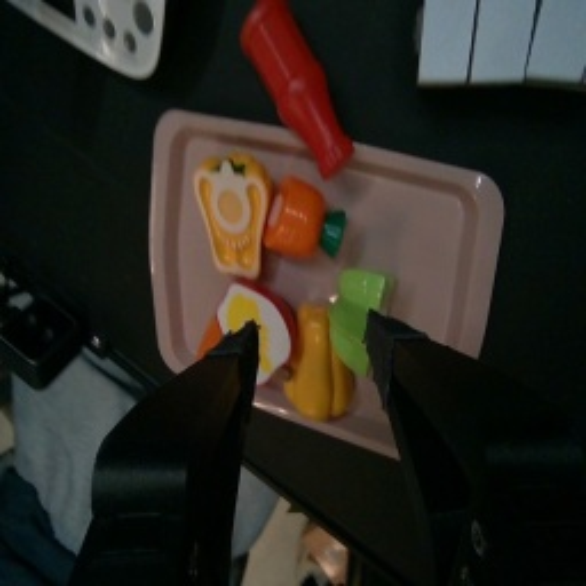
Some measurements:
How far back from the lens is point (310, 266)? I need it in inches. Round it. Just the number.
Answer:
11
